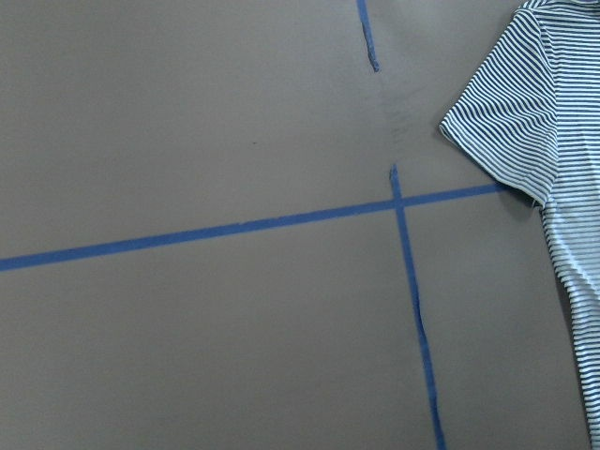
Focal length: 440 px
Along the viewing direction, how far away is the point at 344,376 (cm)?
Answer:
42.8 cm
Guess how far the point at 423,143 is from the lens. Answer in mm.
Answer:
482 mm
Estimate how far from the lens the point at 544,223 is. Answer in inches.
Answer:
20.1 in
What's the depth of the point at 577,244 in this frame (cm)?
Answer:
51.6 cm
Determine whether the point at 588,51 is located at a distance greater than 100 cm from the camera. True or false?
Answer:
false
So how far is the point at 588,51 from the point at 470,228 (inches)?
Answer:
11.9 in
